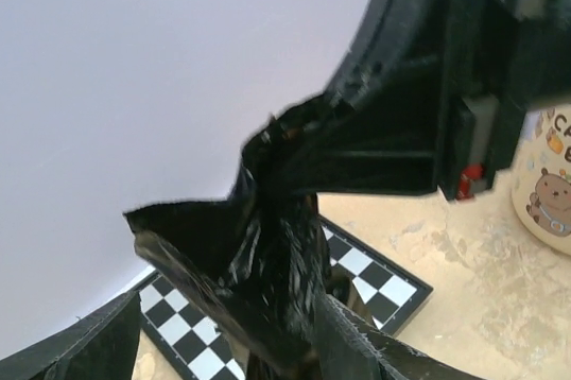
How far must I translate sideways so my jaws align with the trash bag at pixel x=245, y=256 (metres)? Format: JSON Use signs: + is left.
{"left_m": -0.007}
if the hand moves 0.07 m straight ahead, does it still fall short of the trash bag
Format: JSON
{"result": false}
